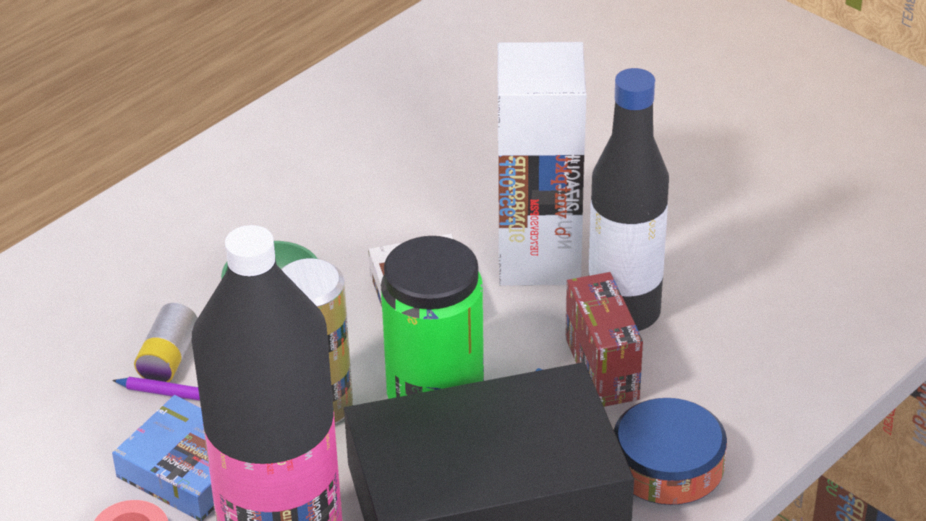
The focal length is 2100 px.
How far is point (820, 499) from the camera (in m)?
2.402
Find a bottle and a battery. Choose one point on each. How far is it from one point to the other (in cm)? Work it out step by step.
Bottle: at (631, 201), depth ≈ 160.4 cm
Battery: at (166, 343), depth ≈ 164.9 cm
Gap in the image plane ≈ 37.9 cm
Depth gap = 164.9 - 160.4 = 4.5 cm
Straight-line distance = √(gap in the image plane² + depth gap²) = √(37.9² + 4.5²) = 38.2 cm
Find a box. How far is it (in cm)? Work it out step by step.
Position in the image: (604, 337)
Opposite edges: (575, 278), (632, 401)
Apparent size = √((632 - 575)² + (401 - 278)²) = 136 px
Actual size ≈ 10.6 cm
Depth = focal length × actual size / apparent size = 2100 × 10.6 / 136 = 163.7 cm
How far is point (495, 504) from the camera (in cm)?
147.3
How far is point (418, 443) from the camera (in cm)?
151.9
